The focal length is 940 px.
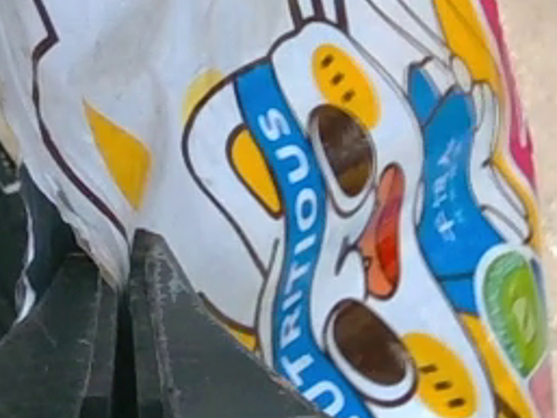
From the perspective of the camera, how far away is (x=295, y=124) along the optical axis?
0.179 meters

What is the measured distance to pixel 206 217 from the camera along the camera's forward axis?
0.514 feet

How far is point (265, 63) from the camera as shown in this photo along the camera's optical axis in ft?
0.567

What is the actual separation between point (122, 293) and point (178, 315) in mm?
13

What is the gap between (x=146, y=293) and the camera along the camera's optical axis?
0.116m

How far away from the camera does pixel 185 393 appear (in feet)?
0.283

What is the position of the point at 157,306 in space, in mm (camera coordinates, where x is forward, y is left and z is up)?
(111, 15, -11)

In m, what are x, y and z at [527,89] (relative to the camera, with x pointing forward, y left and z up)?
(0.403, -0.100, 0.050)

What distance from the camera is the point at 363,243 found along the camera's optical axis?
19.7cm

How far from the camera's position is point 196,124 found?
15.5cm

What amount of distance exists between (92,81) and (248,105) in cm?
4.2

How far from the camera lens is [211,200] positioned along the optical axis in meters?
0.158

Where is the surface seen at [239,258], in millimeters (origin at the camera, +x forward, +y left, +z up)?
(164, 7, -8)

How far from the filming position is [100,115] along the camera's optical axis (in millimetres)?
132
